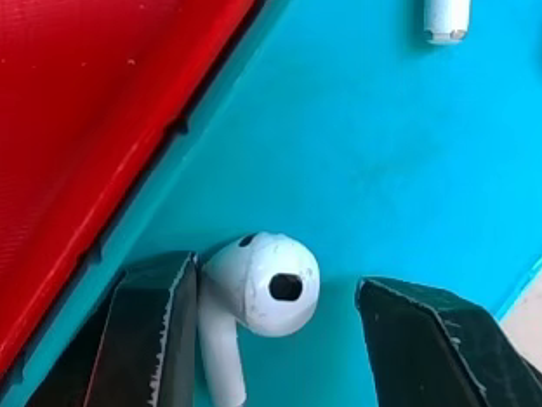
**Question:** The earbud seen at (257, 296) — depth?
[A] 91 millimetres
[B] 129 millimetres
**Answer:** [A]

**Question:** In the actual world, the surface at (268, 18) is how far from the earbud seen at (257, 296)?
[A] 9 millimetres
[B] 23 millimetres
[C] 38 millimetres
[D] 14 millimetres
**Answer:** [C]

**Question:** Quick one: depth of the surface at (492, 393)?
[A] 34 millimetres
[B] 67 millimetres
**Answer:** [B]

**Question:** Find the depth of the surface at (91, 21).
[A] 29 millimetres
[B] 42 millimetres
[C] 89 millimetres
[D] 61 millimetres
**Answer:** [C]

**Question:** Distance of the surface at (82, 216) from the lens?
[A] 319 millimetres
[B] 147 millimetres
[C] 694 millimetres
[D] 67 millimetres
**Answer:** [D]

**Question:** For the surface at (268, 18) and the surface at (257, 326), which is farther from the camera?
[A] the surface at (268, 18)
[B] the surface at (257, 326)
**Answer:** [B]

